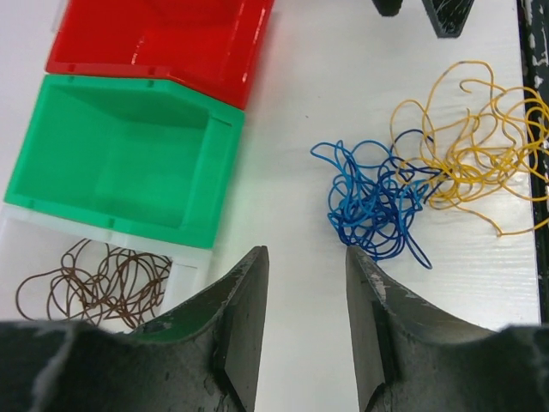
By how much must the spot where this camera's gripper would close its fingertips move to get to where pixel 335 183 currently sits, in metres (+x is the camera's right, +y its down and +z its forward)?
(0.039, -0.038, 0.157)

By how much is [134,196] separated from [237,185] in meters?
0.114

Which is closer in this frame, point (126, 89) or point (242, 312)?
point (242, 312)

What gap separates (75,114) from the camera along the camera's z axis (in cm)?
37.0

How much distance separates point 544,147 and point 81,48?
408 millimetres

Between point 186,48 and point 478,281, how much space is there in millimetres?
354

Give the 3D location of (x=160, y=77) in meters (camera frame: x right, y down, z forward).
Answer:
(-0.087, -0.099, 0.295)

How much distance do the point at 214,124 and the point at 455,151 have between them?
0.633 feet

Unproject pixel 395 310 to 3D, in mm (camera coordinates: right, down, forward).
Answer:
(27, 23, 81)

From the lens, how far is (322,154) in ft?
1.037

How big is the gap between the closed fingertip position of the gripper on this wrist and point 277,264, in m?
0.169

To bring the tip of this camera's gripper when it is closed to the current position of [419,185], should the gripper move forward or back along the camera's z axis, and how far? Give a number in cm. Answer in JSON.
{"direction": "forward", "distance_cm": 12.9}

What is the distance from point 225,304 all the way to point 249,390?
1.22 inches

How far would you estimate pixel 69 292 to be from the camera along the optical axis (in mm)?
394

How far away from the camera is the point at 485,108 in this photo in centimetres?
27.0

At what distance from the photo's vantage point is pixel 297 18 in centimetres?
35.2

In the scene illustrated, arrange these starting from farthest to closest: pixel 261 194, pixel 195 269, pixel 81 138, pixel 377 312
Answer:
pixel 81 138, pixel 261 194, pixel 195 269, pixel 377 312

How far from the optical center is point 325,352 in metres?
0.285

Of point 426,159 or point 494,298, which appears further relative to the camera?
point 426,159

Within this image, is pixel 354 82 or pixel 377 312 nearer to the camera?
pixel 377 312

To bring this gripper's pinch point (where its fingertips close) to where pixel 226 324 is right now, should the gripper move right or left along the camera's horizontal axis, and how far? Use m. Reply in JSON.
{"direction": "left", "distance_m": 0.023}

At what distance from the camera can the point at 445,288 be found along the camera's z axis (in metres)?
0.259

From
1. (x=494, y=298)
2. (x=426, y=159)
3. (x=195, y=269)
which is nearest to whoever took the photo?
(x=494, y=298)

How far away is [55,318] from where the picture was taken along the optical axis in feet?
1.284

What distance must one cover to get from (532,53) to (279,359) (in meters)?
0.310

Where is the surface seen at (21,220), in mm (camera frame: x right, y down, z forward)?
(-210, 12, 329)

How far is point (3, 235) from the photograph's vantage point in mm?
336
